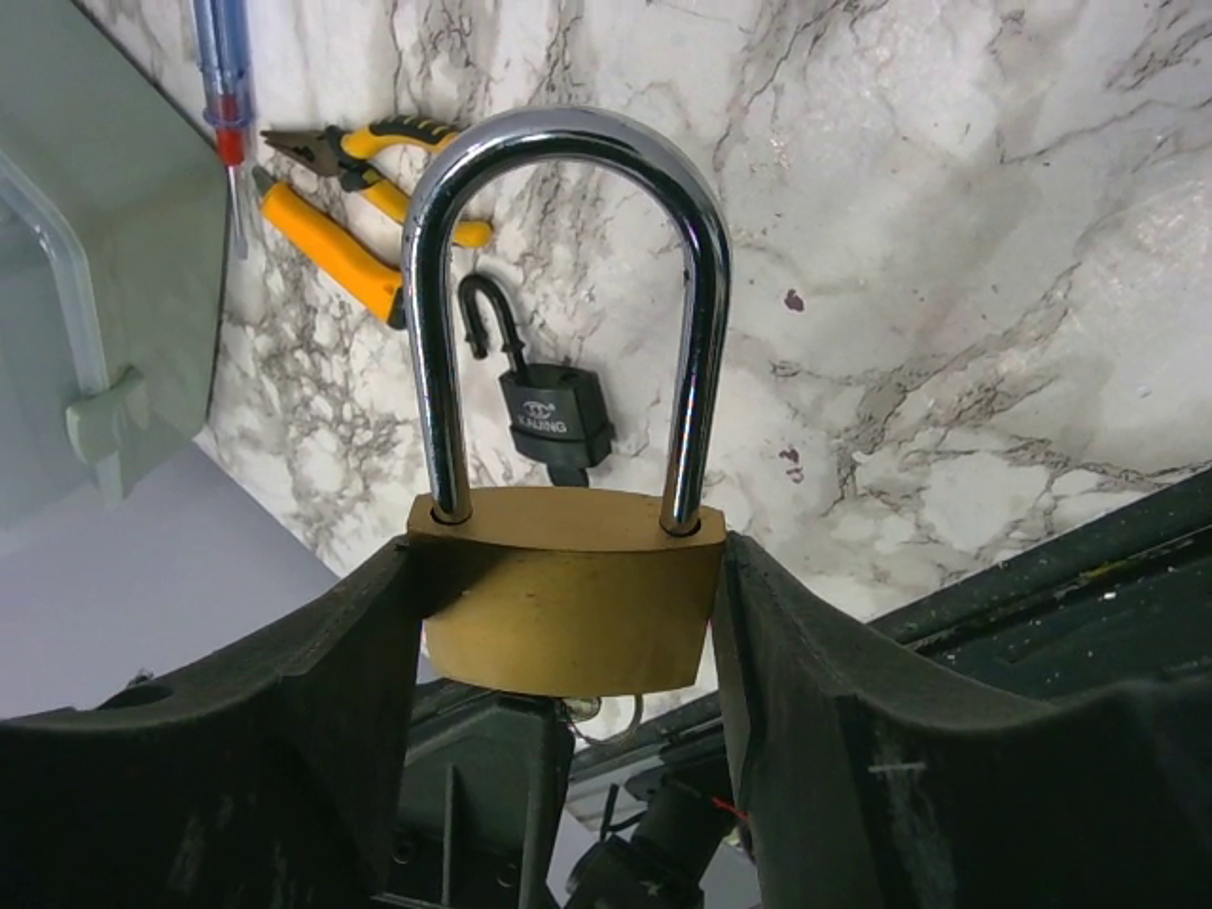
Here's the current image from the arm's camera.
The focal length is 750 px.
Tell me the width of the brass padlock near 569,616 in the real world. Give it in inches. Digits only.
1.8
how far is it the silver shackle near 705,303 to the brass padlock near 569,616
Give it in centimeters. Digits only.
6.2
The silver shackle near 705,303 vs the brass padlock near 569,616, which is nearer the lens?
silver shackle
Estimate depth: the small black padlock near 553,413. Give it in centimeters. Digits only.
38.3
